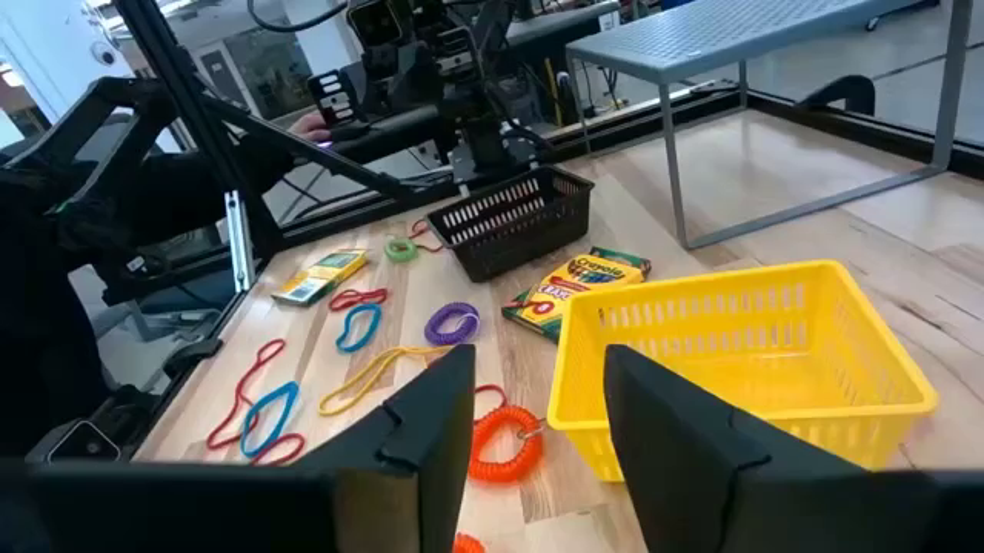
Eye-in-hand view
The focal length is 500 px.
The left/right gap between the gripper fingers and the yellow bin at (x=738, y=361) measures 13.9 centimeters to the right.
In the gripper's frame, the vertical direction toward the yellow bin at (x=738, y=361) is down.
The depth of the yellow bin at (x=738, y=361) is 30.4 centimeters.
